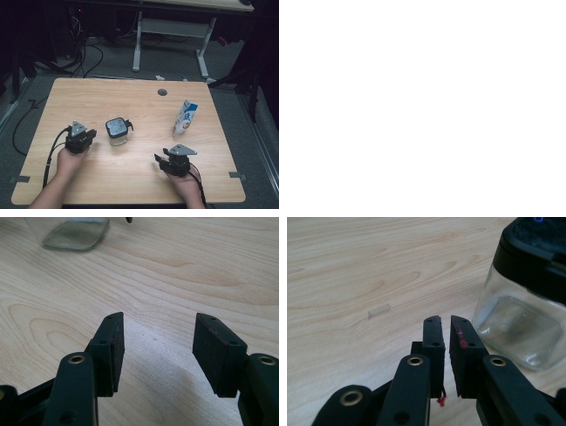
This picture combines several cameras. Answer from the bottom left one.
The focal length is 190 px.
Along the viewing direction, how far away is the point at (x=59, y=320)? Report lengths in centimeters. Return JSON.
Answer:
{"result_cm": 15.1}
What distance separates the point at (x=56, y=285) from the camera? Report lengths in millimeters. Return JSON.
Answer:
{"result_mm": 176}
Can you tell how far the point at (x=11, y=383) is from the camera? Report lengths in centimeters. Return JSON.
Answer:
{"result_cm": 12.4}
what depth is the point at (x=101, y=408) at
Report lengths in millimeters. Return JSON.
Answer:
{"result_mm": 110}
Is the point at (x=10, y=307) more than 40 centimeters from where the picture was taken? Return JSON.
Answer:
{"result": false}
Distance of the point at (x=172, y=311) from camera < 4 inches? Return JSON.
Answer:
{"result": false}
